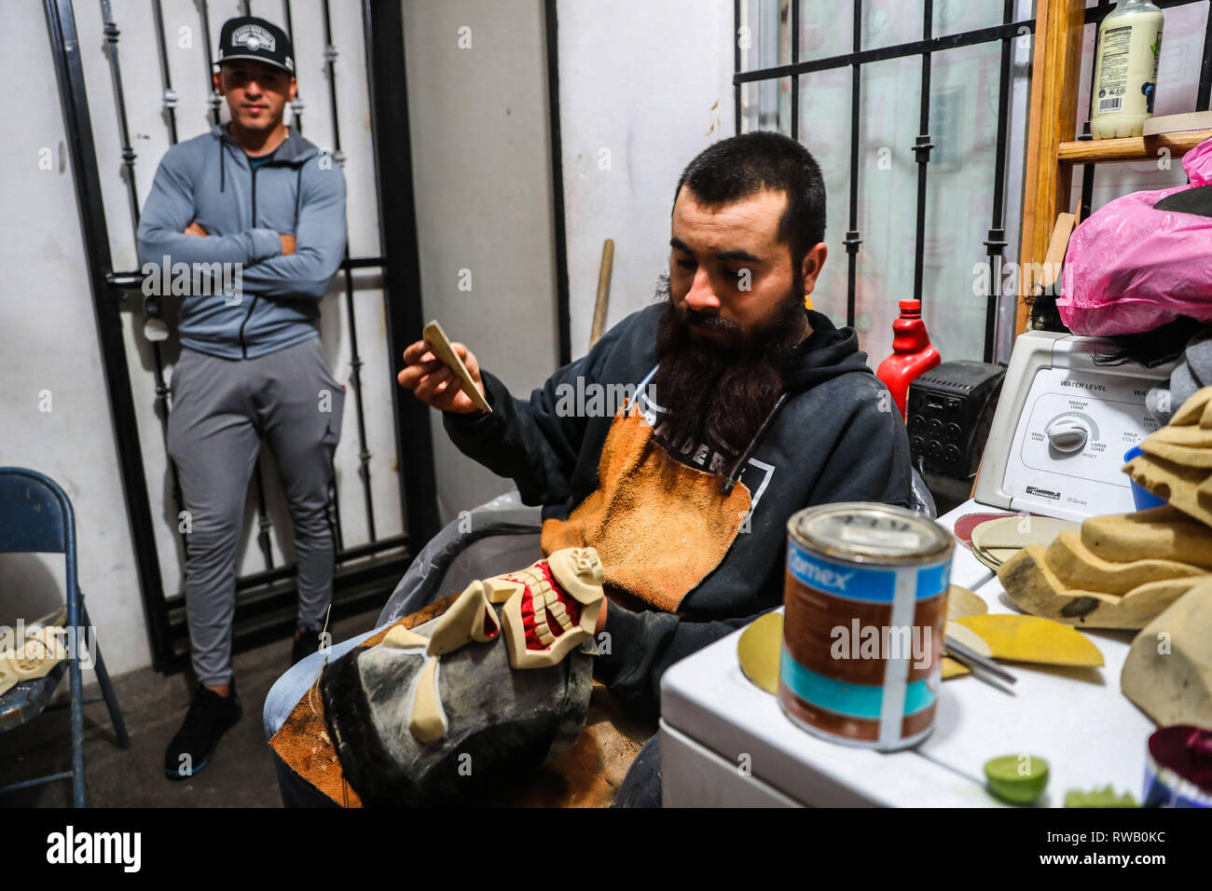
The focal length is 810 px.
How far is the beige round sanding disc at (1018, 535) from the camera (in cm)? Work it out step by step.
Opposite edges: (974, 529), (1077, 528)
True size ≈ 11.9 cm
Size in the image = √((1077 − 974)² + (529 − 528)²) = 103 px
Depth = focal length × true size / size in the image = 810 × 11.9 / 103 = 93.6 cm
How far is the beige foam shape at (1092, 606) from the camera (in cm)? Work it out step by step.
Opposite edges: (999, 571), (1211, 575)
True size ≈ 18.3 cm
Size in the image = √((1211 − 999)² + (575 − 571)²) = 212 px
Depth = focal length × true size / size in the image = 810 × 18.3 / 212 = 69.9 cm
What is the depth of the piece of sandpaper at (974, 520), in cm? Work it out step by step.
Opposite edges: (963, 545), (1008, 513)
True size ≈ 6.9 cm
Size in the image = √((1008 − 963)² + (545 − 513)²) = 55 px
Depth = focal length × true size / size in the image = 810 × 6.9 / 55 = 101.6 cm
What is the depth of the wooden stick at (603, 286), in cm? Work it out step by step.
Opposite edges: (609, 238), (595, 343)
True size ≈ 29.1 cm
Size in the image = √((609 − 595)² + (343 − 238)²) = 106 px
Depth = focal length × true size / size in the image = 810 × 29.1 / 106 = 222.4 cm
